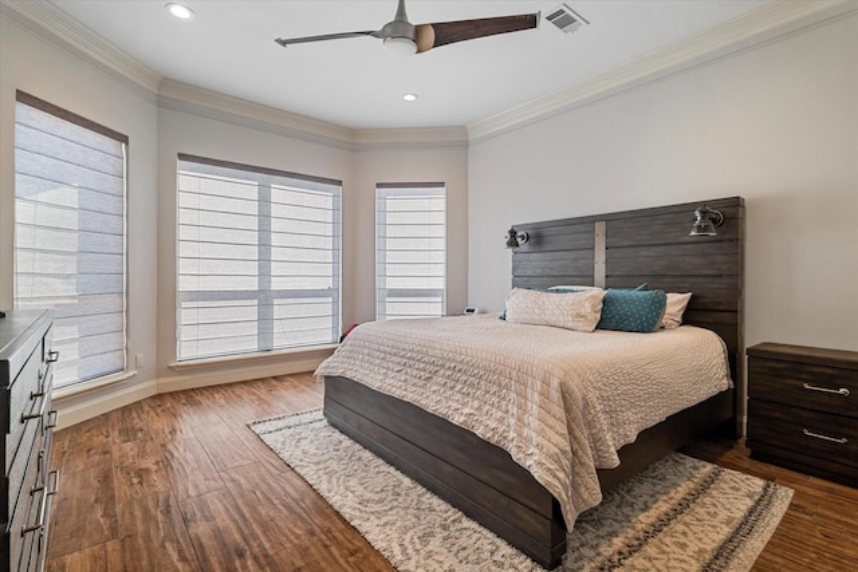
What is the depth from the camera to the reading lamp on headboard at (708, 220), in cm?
276.4
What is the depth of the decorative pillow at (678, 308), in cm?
287.3
